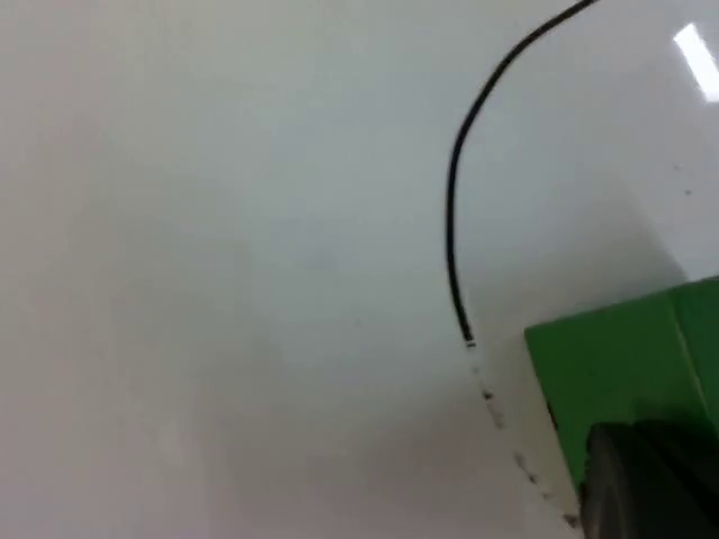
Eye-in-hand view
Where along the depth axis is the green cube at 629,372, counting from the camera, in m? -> 0.124 m
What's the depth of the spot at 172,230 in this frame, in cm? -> 15.0 cm
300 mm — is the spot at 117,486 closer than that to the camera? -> Yes
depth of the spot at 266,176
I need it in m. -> 0.158 m
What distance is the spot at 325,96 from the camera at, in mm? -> 166 mm
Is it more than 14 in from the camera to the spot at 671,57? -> No
